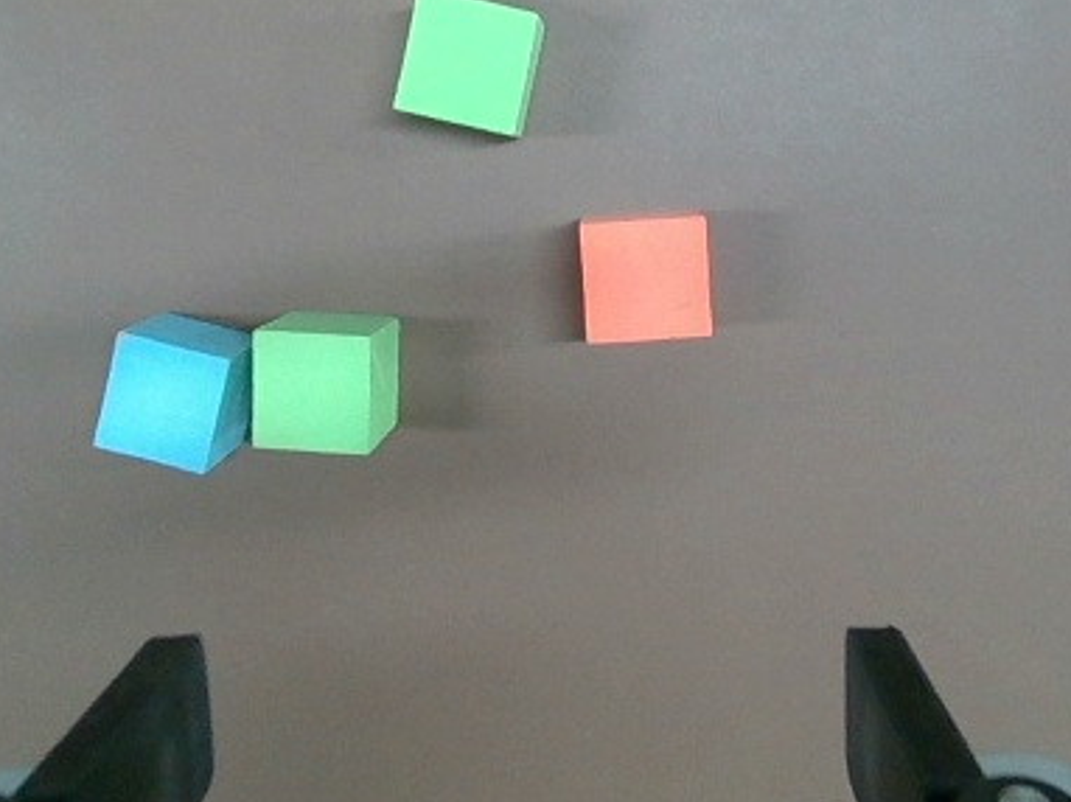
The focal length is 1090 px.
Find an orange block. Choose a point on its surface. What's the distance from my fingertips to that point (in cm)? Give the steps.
Where the fingertips would meet: at (529, 646), depth ≈ 16.4 cm
Orange block: at (646, 276), depth ≈ 52.9 cm
Ahead = object depth − fingertip depth = 52.9 − 16.4 = 36.5 cm
Right of the fingertips ≈ 3.3 cm
Down from the fingertips ≈ -4.8 cm
Distance = √(ahead² + right² + down²) = √(36.5² + 3.3² + (-4.8)²) = 37.0 cm
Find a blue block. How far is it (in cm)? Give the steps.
Position in the image: (180, 371)
Edge pixels: (161, 464), (197, 320)
Size in pixels = √((197 − 161)² + (464 − 320)²) = 148 px
Real size ≈ 7.7 cm
Depth = focal length × real size / size in pixels = 1090 × 7.7 / 148 = 56.7 cm
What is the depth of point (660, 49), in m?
0.57
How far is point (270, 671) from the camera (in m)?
0.61
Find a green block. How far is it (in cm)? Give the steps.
Position in the image: (323, 365)
Edge pixels: (322, 452), (327, 315)
Size in pixels = √((327 − 322)² + (452 − 315)²) = 137 px
Real size ≈ 6.9 cm
Depth = focal length × real size / size in pixels = 1090 × 6.9 / 137 = 54.9 cm
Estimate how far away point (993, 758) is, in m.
0.61
